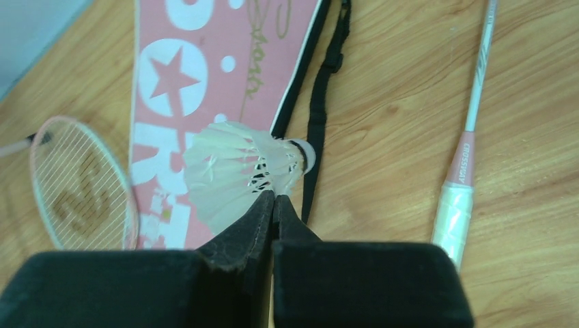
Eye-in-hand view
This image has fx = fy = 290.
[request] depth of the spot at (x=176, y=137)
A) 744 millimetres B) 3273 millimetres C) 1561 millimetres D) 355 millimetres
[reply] D)
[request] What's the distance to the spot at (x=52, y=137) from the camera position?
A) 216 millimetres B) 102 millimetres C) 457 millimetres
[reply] C)
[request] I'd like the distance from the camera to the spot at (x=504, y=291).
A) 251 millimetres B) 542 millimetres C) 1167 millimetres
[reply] A)
